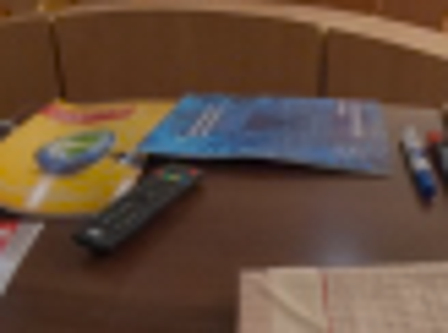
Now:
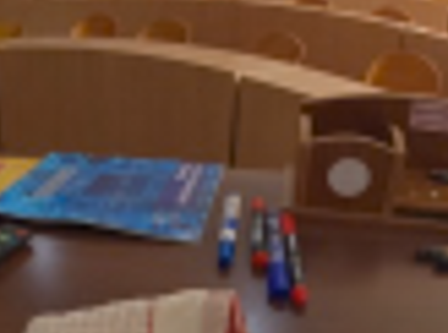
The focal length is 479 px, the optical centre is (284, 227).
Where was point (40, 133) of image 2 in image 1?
[111, 99]
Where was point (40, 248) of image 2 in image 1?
[217, 187]
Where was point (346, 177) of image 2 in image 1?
out of view
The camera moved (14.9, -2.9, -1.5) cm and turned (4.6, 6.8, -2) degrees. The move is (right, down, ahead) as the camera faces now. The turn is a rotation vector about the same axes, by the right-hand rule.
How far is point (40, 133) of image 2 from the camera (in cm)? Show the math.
Same point in image 1: (111, 99)
Lens distortion: too large to triangulate
Depth ~ 249.8 cm
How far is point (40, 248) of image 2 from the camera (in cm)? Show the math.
Same point in image 1: (217, 187)
Lens distortion: too large to triangulate
Depth ~ 49.0 cm
